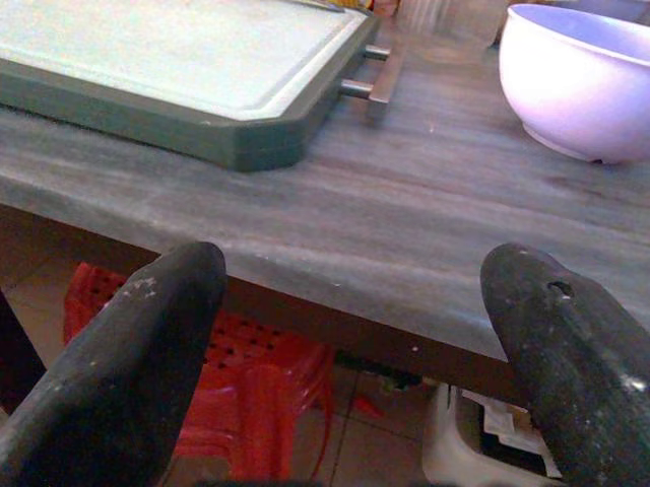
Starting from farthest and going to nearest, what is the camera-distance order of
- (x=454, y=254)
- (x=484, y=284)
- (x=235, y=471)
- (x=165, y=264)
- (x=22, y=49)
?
(x=235, y=471)
(x=22, y=49)
(x=454, y=254)
(x=484, y=284)
(x=165, y=264)

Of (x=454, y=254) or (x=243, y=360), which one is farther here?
(x=243, y=360)

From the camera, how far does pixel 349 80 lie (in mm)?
245

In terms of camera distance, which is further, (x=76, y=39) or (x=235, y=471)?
(x=235, y=471)

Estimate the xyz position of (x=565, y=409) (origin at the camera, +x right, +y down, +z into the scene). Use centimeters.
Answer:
(3.9, 2.7, 6.8)

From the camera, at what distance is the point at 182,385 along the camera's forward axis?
7.5 cm

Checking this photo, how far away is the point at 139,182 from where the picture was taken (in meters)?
0.164

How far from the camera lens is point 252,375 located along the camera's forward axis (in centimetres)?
38.9

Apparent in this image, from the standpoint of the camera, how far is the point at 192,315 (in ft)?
0.257

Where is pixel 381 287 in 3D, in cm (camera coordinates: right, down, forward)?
(1.9, 1.5, 14.2)

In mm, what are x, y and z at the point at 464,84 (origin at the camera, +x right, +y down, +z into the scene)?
(102, -117, 306)

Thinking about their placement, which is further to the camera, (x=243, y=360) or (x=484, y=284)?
(x=243, y=360)

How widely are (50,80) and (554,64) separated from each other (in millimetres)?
236

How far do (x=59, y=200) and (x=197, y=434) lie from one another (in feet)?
1.071

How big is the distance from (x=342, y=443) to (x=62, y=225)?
0.780 m

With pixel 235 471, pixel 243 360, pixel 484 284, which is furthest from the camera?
pixel 235 471

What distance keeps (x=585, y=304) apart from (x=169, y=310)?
70 millimetres

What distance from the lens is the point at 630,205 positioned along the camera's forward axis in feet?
0.680

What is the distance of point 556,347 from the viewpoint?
7.1 centimetres

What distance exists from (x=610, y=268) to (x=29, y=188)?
0.229 m

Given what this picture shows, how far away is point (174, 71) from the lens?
0.652 feet

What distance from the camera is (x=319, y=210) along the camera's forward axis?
168 mm

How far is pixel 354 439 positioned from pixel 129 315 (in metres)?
0.852
